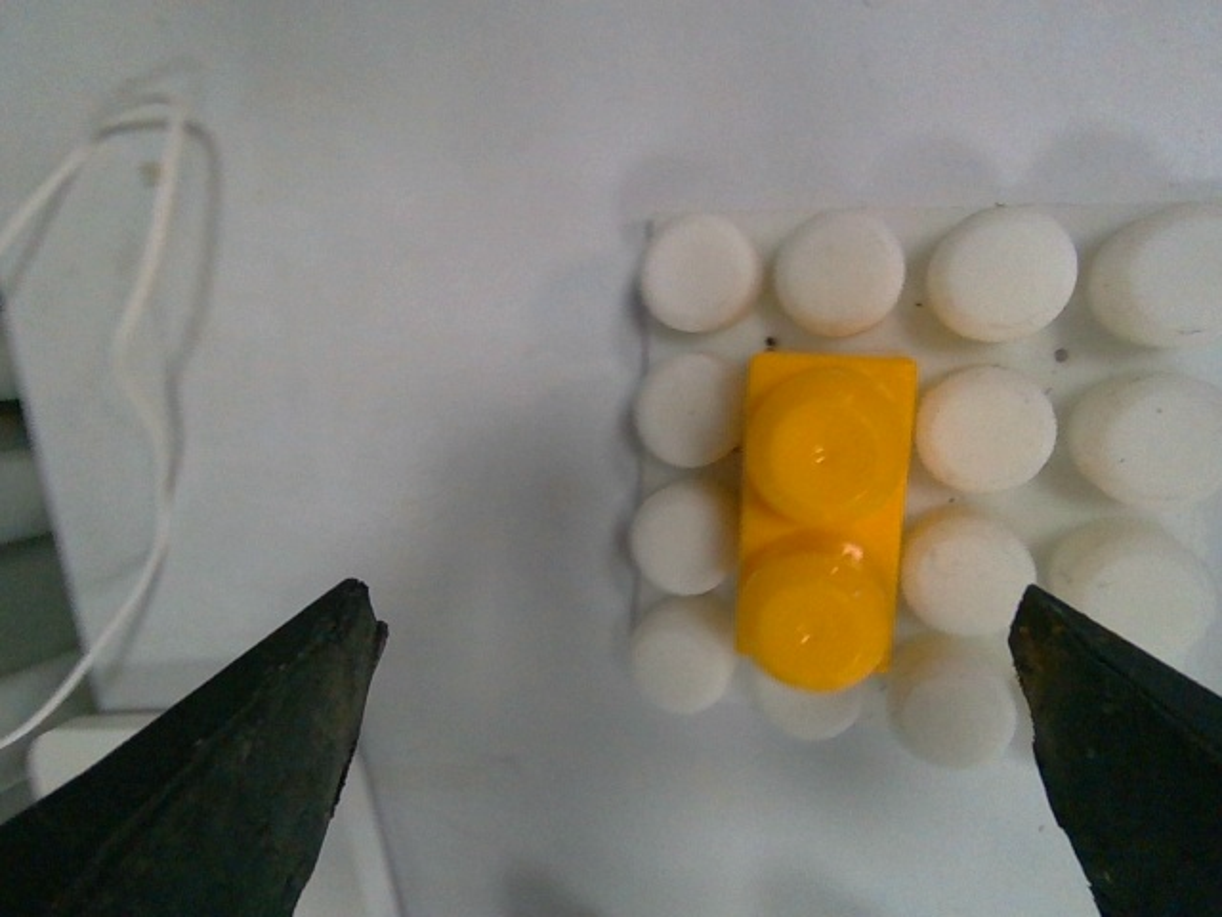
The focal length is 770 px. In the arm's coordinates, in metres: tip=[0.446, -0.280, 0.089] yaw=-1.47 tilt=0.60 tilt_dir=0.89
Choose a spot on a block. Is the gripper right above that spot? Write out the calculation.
Block: pixel (821, 518)
Where the gripper would land: (771, 544)
Gap right in the image ≈ 0.010 m
Gap up in the image ≈ 0.007 m
Image right, in the arm's axes = (cos(yaw), sin(yaw)) = (cos(-1.47), sin(-1.47)) = (0.101, -0.995)
Image up, in the arm's axes = (-sin(yaw), cos(yaw)) = (0.995, 0.101)
Move = gap right × image right + gap up × image up = 0.010 × (0.101, -0.995) + 0.007 × (0.995, 0.101) = (0.008, -0.009) m
Goal = tip + move = (0.446, -0.280) + (0.008, -0.009) = (0.454, -0.289) m
Distance to move = √(0.008² + (-0.009)²) = 0.012 m
Lined up (within 0.02 m)? 0.012 < 0.02, so yes
